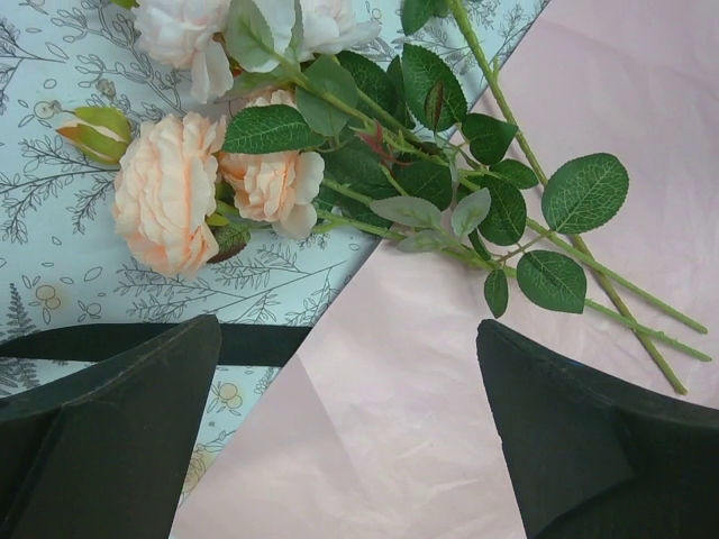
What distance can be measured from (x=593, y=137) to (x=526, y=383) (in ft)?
0.916

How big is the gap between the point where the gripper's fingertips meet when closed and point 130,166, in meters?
0.120

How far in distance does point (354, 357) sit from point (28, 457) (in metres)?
0.221

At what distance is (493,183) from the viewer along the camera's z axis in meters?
0.249

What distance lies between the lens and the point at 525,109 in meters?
0.299

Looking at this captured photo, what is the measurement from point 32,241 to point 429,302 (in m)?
0.228

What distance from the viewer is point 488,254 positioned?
0.262 metres

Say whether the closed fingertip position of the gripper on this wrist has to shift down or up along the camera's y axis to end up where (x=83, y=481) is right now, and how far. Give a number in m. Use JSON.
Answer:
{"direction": "down", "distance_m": 0.018}

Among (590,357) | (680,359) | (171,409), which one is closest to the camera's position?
(171,409)

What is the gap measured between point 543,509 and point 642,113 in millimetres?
340

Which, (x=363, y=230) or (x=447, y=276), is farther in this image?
(x=447, y=276)

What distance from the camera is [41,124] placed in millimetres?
223

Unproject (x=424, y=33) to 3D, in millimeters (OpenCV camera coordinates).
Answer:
(47, -153, 277)

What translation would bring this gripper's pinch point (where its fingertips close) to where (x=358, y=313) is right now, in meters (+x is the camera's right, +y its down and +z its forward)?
(0.006, 0.007, 0.125)

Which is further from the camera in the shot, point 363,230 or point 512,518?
point 512,518

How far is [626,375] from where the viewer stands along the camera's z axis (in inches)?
13.43

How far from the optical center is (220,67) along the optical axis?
0.177 m

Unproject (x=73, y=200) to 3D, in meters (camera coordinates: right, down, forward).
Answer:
(-0.145, -0.038, 0.229)

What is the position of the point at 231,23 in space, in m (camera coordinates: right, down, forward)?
(-0.044, -0.092, 0.160)

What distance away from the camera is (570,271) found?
0.753 ft

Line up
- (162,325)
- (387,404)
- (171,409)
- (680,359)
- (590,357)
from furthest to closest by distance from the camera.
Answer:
(680,359) > (590,357) > (387,404) > (162,325) > (171,409)

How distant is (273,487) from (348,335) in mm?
104

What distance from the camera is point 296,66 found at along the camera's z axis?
19.8 centimetres

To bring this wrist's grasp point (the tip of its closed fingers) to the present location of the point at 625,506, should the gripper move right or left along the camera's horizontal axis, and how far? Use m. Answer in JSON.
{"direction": "right", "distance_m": 0.046}

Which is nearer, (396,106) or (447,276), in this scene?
(396,106)

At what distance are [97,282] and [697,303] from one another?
43.8 cm

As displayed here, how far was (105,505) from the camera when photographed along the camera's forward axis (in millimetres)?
82
